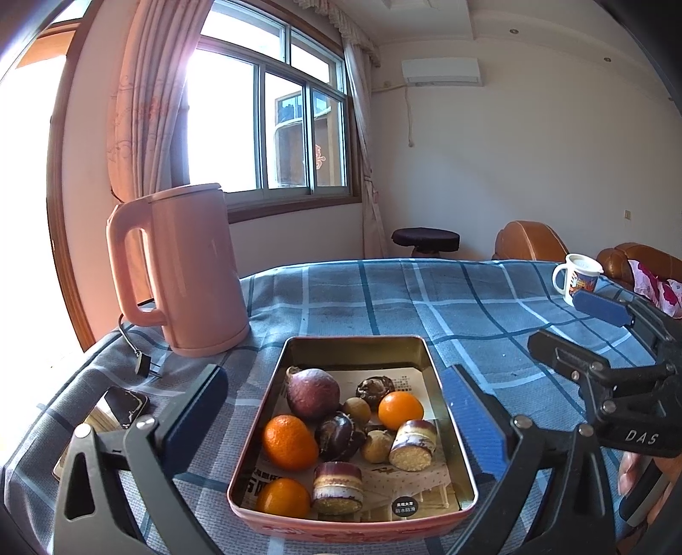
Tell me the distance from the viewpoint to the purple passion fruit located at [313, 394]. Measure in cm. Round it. 20 cm
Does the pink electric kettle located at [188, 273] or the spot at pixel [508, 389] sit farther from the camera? The pink electric kettle located at [188, 273]
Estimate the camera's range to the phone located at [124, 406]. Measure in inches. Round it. 8 in
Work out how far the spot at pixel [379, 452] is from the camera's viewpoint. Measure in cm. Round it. 17 cm
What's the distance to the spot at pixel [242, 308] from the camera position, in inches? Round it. 15 in
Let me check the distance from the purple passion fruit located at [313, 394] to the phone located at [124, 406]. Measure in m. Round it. 0.23 m
